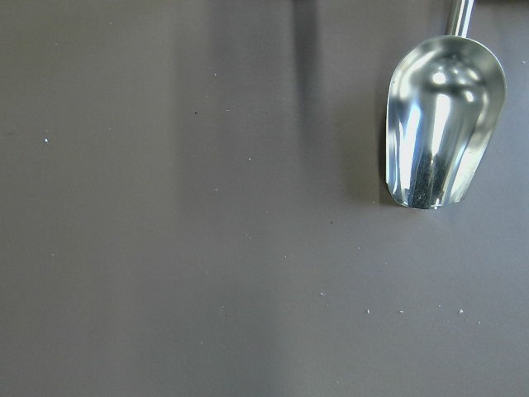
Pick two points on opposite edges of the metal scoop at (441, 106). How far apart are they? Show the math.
Actual size ≈ 15.0 cm
Edges: (403, 204), (468, 38)
Apparent size = sqrt((468 - 403)^2 + (204 - 38)^2) = 178 px
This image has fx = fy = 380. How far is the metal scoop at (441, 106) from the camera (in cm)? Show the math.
Distance from the camera = focal length * actual size / apparent size = 380 * 15.0 / 178 = 32.0 cm
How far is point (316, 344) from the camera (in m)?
0.33
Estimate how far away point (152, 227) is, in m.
0.35
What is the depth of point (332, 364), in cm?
32.9
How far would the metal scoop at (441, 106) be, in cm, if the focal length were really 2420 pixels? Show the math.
Distance from the camera = focal length * actual size / apparent size = 2420 * 15.0 / 178 = 203.9 cm
